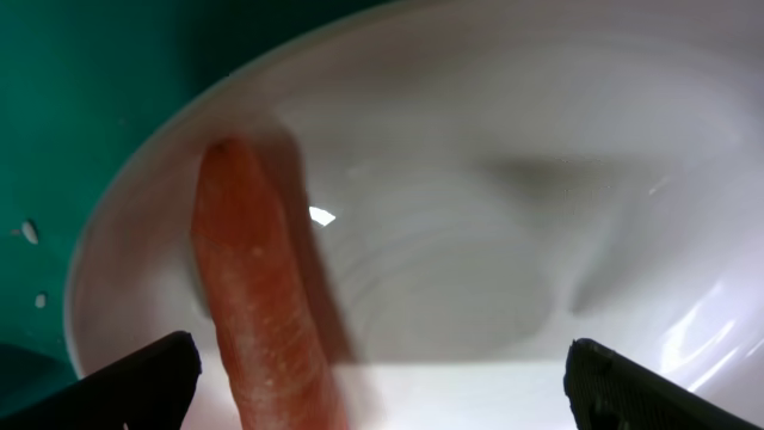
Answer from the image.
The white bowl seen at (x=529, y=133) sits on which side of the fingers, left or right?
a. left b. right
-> b.
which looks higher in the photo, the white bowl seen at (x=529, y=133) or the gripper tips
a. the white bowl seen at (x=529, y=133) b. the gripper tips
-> a.
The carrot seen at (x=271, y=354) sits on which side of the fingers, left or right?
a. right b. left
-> b.
